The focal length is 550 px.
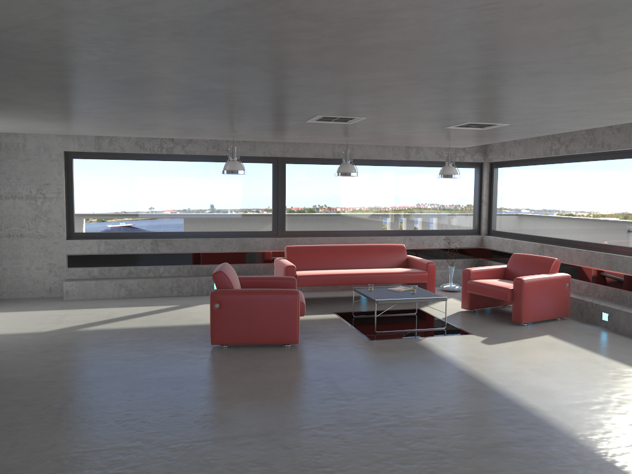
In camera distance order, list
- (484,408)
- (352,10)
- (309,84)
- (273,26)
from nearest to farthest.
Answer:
(352,10) < (273,26) < (309,84) < (484,408)

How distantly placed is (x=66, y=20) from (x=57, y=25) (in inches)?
4.9

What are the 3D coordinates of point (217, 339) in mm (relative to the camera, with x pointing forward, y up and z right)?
(6325, -1187, -1138)

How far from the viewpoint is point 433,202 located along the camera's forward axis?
1106cm

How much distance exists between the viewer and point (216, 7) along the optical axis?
2474 mm

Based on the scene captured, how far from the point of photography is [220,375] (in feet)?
17.7

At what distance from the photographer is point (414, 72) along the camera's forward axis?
12.3ft

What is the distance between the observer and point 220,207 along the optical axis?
10015 mm

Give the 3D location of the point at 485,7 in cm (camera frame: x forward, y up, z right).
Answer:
(243, 102, 75)

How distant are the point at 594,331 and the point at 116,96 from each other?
21.4 ft

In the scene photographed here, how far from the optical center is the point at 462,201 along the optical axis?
442 inches

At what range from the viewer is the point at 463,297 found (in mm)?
8461

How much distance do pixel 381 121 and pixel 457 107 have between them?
4.15ft

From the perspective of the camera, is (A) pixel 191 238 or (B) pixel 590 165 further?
(A) pixel 191 238

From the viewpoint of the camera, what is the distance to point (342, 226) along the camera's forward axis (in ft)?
34.9

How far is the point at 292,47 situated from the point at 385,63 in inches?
27.0

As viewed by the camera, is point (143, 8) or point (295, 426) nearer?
point (143, 8)

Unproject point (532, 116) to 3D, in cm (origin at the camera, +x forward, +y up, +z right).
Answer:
(580, 128, 230)

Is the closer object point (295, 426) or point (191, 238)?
point (295, 426)

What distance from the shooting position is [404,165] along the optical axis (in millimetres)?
10784

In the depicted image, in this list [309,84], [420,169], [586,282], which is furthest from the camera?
[420,169]

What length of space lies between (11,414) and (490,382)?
4.24 m

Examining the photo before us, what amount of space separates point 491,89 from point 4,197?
8008 mm
